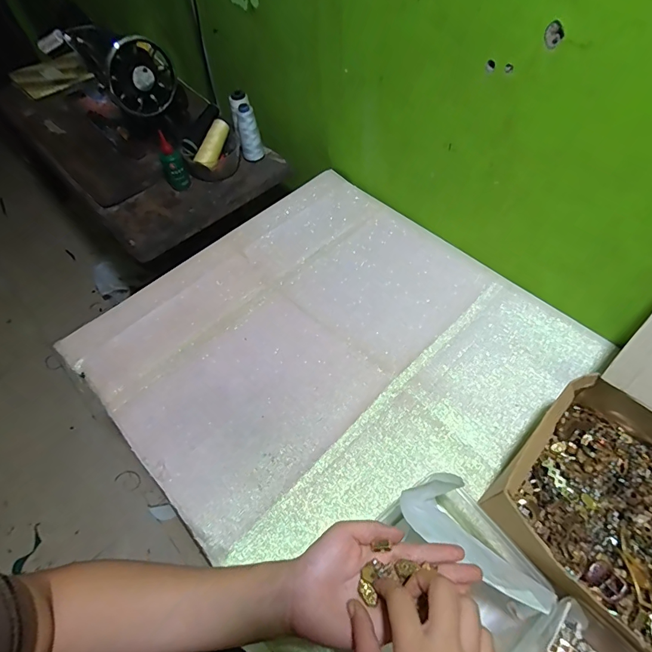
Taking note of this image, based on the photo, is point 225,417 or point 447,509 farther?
point 225,417

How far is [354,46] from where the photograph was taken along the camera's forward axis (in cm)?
60.3

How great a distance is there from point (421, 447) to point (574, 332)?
30.0cm

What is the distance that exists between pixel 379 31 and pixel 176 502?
698mm

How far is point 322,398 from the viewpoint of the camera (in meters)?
0.570

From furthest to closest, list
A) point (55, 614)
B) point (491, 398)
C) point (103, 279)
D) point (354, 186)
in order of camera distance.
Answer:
point (103, 279)
point (354, 186)
point (491, 398)
point (55, 614)

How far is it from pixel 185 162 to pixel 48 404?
1.066m

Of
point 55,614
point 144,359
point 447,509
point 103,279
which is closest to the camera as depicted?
point 55,614

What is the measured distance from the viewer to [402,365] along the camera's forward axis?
1.938ft

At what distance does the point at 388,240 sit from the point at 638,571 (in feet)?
1.817

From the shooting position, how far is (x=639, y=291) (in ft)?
1.592

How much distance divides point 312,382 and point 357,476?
147 mm

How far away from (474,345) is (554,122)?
0.305 metres

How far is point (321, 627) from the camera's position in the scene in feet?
0.974

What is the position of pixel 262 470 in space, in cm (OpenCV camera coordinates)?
(-8.4, 19.1, 51.8)

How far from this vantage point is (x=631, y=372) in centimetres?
43.1

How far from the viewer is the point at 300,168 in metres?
0.862

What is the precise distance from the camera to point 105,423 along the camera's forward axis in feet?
4.395

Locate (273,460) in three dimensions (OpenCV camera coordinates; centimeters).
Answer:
(-7.1, 17.9, 52.5)

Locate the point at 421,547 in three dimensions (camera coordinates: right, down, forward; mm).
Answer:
(81, 190, 336)

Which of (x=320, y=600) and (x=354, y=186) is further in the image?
(x=354, y=186)

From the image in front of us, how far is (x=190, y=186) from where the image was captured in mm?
834

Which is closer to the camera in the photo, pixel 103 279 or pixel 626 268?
pixel 626 268
